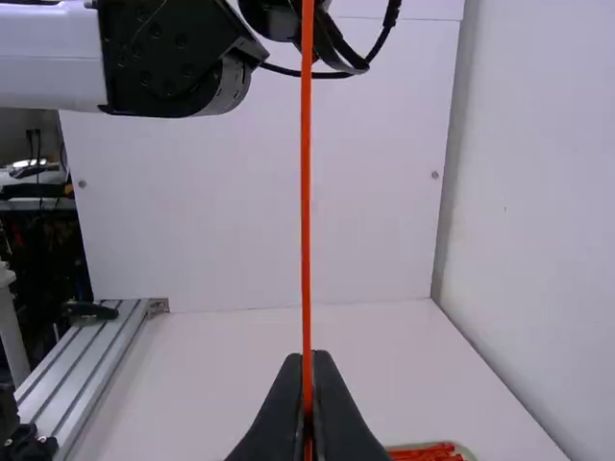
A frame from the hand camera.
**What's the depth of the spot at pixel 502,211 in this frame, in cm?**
67.9 cm

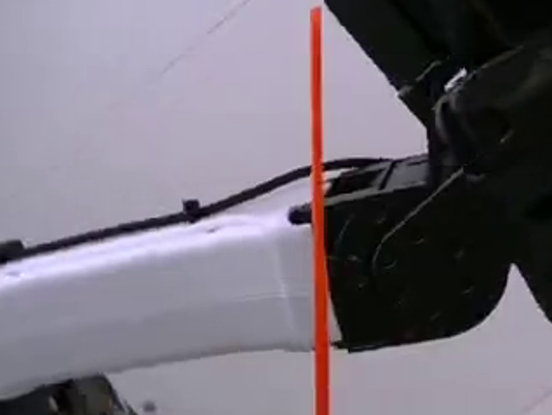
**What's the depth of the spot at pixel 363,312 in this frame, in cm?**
23.9 cm

